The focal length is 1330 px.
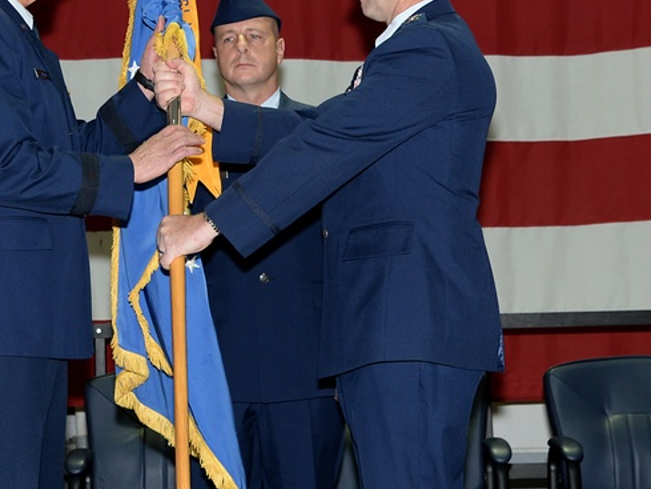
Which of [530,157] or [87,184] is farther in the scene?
[530,157]

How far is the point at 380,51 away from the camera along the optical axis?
9.99 feet

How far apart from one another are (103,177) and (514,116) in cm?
236

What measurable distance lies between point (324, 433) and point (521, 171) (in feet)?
5.48

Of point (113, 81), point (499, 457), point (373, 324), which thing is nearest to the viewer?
point (373, 324)

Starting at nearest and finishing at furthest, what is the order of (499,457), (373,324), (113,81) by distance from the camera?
(373,324), (499,457), (113,81)

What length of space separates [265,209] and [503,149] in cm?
219

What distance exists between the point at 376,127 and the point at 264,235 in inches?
14.1

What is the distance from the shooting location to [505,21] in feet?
16.7

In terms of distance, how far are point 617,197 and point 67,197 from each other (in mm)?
2638

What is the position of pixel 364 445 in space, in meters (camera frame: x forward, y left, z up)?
(2.93, -0.08, -0.44)

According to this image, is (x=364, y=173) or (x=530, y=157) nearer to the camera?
(x=364, y=173)

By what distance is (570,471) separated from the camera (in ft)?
13.5

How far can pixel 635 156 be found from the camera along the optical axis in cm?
502

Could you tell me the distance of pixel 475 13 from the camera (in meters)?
5.07

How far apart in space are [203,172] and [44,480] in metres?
0.90

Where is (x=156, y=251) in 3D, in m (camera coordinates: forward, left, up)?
(3.43, 0.43, -0.02)

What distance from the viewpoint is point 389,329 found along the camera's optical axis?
114 inches

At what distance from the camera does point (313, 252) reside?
3.92 metres

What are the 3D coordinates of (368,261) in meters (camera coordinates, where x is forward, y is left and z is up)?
(2.97, -0.09, -0.04)

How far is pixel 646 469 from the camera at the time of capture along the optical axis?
14.4 feet

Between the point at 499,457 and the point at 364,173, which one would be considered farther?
the point at 499,457

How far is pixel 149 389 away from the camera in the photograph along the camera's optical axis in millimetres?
3571
